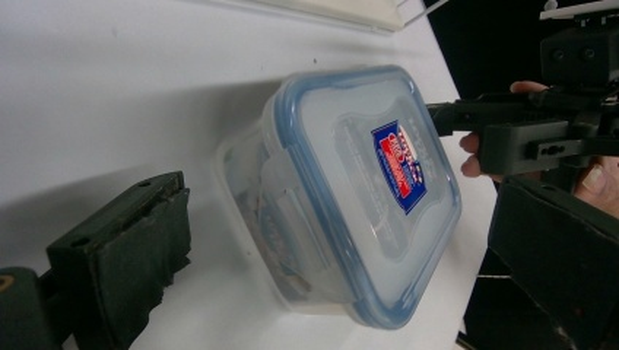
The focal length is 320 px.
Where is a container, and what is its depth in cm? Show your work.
Pixel: (351, 197)
Endpoints: (292, 77), (408, 322)
Apparent span = √((408 − 292)² + (322 − 77)²) = 271 px
Physical span ≈ 9.3 cm
Depth = focal length × physical span / apparent span = 320 × 9.3 / 271 = 11.0 cm
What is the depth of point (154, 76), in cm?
11.8
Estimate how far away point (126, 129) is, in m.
0.106
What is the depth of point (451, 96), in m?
0.436
